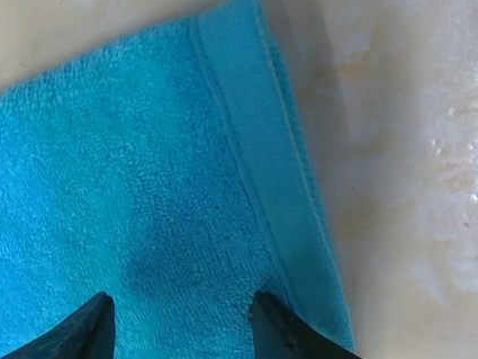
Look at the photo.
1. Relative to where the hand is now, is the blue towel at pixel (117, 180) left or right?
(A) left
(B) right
A
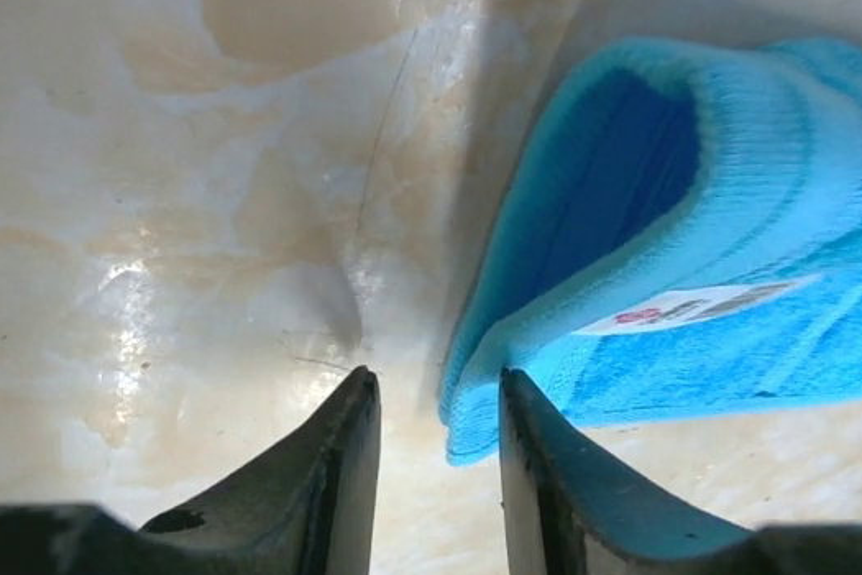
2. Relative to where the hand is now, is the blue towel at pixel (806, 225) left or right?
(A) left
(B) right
B
